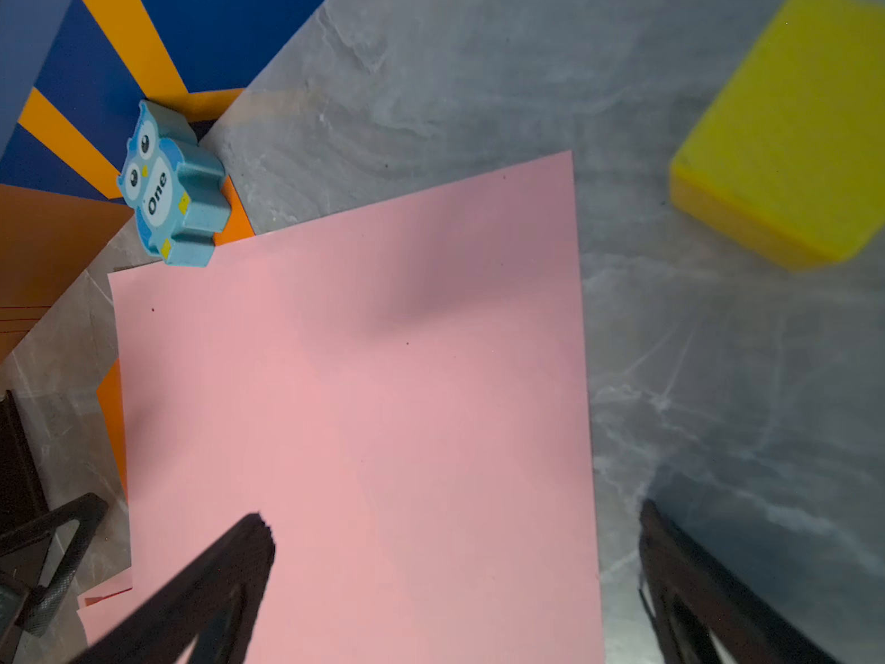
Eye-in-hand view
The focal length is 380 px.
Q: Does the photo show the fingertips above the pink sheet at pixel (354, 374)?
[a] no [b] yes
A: [a]
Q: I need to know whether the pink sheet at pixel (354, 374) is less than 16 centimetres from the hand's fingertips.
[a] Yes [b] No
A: [a]
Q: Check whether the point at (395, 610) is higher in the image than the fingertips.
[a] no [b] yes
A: [a]
